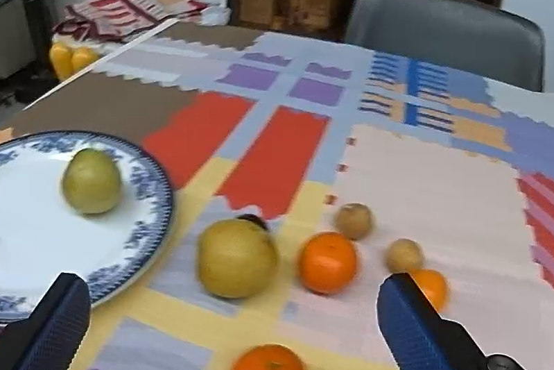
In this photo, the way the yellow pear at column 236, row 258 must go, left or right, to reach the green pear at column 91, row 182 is left.
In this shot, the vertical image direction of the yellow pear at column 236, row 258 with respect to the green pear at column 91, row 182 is down.
